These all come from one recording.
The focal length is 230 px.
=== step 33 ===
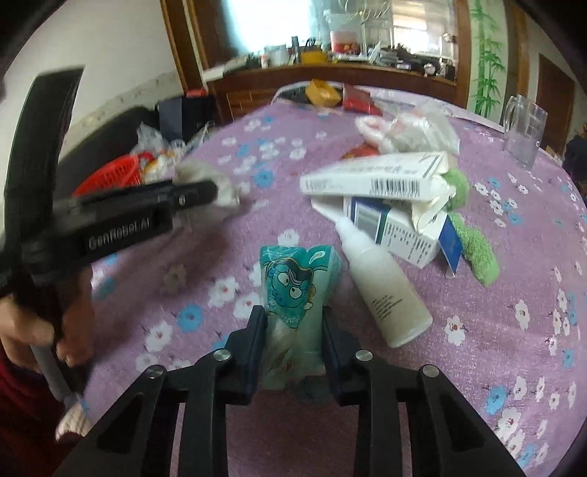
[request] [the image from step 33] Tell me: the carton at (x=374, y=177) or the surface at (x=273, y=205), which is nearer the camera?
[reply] the carton at (x=374, y=177)
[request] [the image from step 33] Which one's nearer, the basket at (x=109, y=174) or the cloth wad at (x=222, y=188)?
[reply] the cloth wad
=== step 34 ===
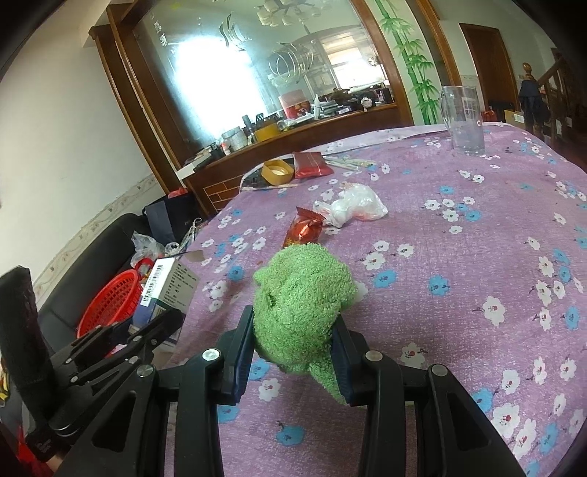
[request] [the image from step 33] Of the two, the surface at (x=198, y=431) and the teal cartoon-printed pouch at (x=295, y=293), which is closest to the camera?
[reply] the surface at (x=198, y=431)
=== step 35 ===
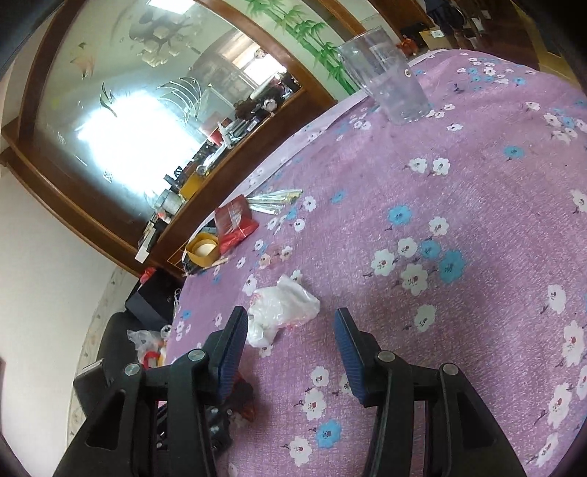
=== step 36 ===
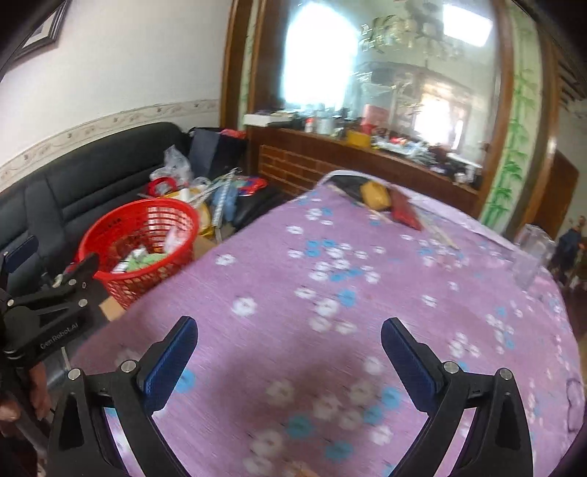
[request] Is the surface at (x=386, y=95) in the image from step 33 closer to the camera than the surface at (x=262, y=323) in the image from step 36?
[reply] no
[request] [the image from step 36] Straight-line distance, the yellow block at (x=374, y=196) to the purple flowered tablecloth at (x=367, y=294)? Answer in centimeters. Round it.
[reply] ~28 centimeters
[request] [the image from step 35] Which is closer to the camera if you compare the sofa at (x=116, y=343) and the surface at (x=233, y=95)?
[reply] the surface at (x=233, y=95)
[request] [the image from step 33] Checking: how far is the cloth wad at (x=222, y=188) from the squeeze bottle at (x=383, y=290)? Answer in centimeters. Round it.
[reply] ~14 centimeters
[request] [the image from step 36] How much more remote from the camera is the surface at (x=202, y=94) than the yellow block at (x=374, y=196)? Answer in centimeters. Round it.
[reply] ~72 centimeters
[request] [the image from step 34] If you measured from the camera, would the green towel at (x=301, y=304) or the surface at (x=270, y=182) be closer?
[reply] the green towel at (x=301, y=304)
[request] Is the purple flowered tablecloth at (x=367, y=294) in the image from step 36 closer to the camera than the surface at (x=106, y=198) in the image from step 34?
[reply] yes
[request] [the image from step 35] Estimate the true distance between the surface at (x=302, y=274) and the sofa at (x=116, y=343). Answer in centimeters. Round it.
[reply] ~136 centimeters
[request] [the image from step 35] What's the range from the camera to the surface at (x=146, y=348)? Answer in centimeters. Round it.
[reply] ~93 centimeters
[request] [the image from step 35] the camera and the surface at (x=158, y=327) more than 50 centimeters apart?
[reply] yes
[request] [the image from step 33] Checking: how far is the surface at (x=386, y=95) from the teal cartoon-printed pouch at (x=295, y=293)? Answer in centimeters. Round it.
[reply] ~63 centimeters
